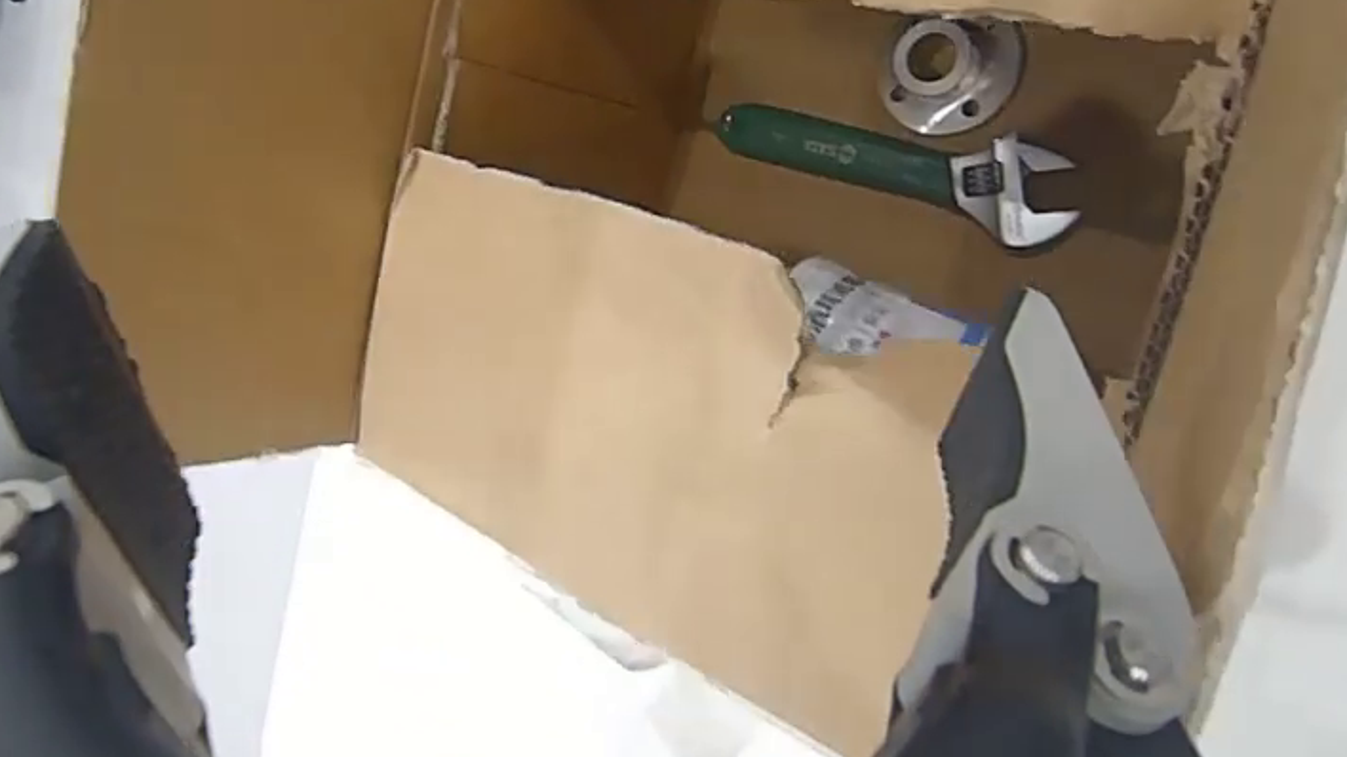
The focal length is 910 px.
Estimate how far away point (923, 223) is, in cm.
36.8
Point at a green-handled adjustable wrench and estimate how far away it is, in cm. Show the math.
Location: (986, 187)
Endpoints: (751, 102), (1081, 215)
Span in the image = √((1081 - 751)² + (215 - 102)²) = 349 px
Real span ≈ 13.5 cm
Depth = focal length · real span / span in the image = 910 · 13.5 / 349 = 35.2 cm
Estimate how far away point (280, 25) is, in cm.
28.5
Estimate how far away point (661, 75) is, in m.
0.414
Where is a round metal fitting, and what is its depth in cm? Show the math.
Location: (952, 77)
Endpoints: (883, 76), (1020, 76)
Span in the image = 1020 - 883 = 137 px
Real span ≈ 4.9 cm
Depth = focal length · real span / span in the image = 910 · 4.9 / 137 = 32.5 cm
